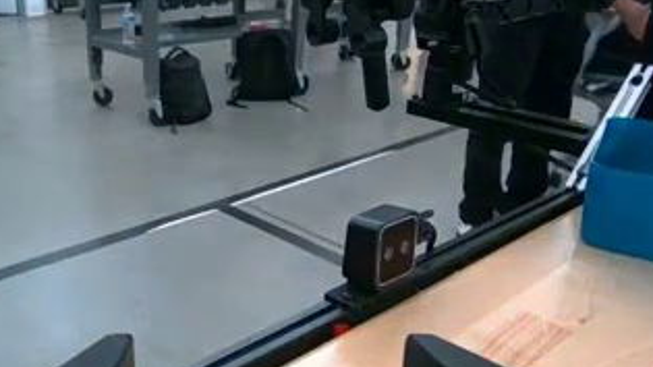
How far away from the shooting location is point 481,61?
0.903 meters

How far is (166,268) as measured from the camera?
7.118 ft

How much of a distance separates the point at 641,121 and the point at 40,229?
212.7 centimetres

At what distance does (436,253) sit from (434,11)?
437 millimetres

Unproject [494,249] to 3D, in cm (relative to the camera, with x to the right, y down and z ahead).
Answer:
(13.4, 5.6, 57.9)

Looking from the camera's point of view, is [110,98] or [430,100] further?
[110,98]

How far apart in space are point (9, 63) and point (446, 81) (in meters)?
4.550

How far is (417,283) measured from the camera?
1.607 feet

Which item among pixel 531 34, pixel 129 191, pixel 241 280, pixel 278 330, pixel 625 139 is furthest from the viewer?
pixel 129 191

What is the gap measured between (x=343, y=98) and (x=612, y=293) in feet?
13.223

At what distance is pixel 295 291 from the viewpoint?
2100 millimetres

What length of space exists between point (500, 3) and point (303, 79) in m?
3.580

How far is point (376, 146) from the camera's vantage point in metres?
3.606

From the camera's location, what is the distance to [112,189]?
2.771 metres

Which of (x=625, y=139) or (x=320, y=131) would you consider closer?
(x=625, y=139)

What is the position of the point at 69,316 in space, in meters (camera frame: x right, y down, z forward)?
(-0.741, 0.381, 1.840)

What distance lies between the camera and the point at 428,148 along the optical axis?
3624 mm

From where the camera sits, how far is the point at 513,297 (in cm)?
49.3

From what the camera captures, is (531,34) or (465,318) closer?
(465,318)

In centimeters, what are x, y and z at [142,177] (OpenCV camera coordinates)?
(-82.2, -3.0, 293.4)

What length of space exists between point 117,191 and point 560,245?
2.418 metres

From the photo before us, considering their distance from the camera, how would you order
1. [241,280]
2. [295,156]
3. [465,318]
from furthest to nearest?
[295,156], [241,280], [465,318]

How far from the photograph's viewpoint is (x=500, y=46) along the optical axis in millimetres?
912
